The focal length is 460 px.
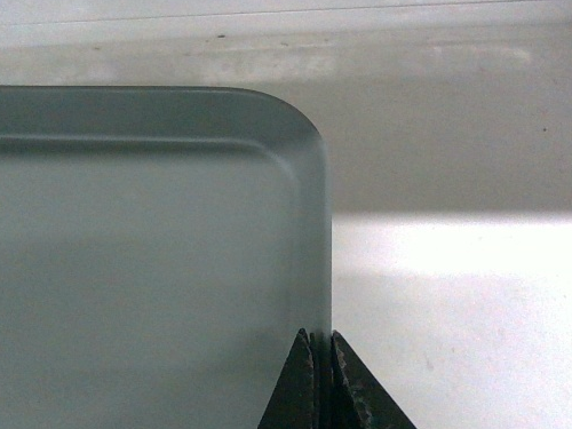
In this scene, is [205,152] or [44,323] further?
[205,152]

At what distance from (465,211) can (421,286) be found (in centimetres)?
6.3

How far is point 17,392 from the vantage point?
102 mm

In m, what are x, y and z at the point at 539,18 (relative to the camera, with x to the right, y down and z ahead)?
(0.213, -0.165, 0.401)

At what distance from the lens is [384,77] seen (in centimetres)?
36.9

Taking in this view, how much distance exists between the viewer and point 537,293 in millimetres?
231

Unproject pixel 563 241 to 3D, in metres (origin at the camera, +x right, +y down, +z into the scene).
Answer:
(0.151, 0.015, 0.252)

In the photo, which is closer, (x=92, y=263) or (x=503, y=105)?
(x=92, y=263)

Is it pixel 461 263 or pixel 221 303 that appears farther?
pixel 461 263

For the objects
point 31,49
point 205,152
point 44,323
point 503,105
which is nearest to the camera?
point 44,323

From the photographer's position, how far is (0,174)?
5.74 inches

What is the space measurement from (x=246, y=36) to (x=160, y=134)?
30.5 centimetres

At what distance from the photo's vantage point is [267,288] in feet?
0.394

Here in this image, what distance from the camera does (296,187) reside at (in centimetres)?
14.1

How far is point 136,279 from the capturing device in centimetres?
11.9

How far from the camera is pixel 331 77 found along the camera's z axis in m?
0.373

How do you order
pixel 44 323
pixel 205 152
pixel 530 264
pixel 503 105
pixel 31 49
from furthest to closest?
pixel 31 49
pixel 503 105
pixel 530 264
pixel 205 152
pixel 44 323

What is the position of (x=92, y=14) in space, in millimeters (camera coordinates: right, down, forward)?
(-174, -180, 413)

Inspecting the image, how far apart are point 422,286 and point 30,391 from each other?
188mm

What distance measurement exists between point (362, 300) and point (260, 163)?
0.384 ft

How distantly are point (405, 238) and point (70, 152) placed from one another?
0.180 m

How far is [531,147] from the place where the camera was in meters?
0.308

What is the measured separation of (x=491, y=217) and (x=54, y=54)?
0.398 metres
